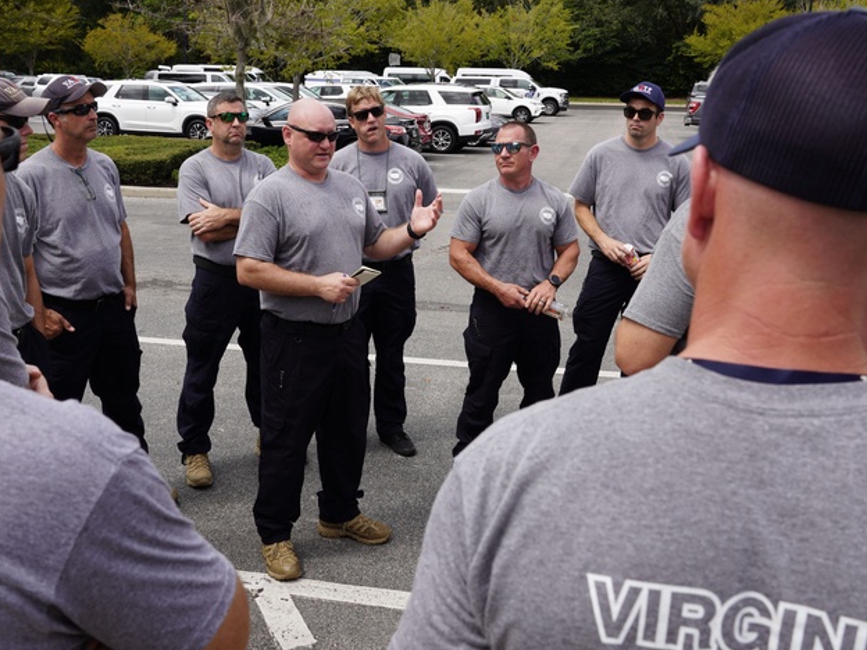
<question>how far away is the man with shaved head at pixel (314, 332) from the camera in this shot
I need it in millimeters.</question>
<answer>4428 mm</answer>
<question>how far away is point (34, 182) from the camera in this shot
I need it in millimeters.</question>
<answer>4837 mm</answer>
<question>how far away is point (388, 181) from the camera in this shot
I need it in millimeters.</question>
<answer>6156 mm</answer>
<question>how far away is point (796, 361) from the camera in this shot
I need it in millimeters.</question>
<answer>1496 mm</answer>
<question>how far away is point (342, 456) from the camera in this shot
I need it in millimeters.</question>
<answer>4649 mm</answer>
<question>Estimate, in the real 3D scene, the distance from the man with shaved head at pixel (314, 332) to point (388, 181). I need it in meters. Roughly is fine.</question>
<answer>1.94 m</answer>
